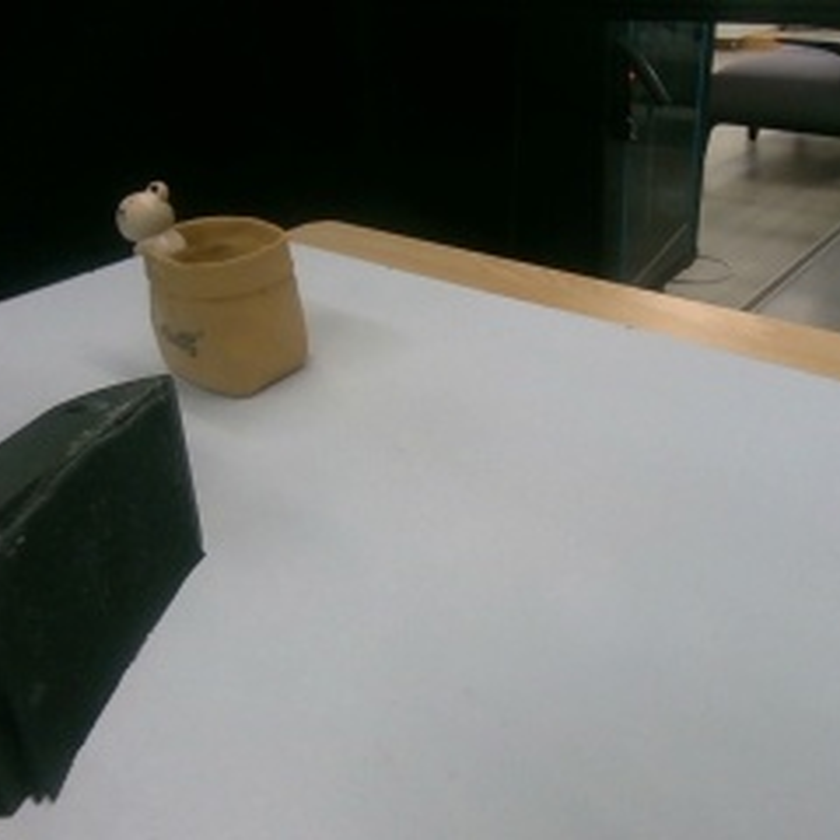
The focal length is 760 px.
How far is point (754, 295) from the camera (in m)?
2.226
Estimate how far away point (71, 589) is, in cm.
6.0
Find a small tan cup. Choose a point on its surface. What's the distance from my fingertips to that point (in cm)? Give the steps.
Where the fingertips would meet: pixel (576, 478), depth ≈ 11.2 cm
Small tan cup: pixel (229, 306), depth ≈ 38.2 cm
Forward = object depth - fingertip depth = 38.2 - 11.2 = 27.0 cm
Right of the fingertips ≈ -15.3 cm
Down from the fingertips ≈ -6.7 cm
Straight-line distance = sqrt(forward^2 + right^2 + down^2) = sqrt(27.0^2 + (-15.3)^2 + (-6.7)^2) = 31.7 cm
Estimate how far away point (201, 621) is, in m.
0.273
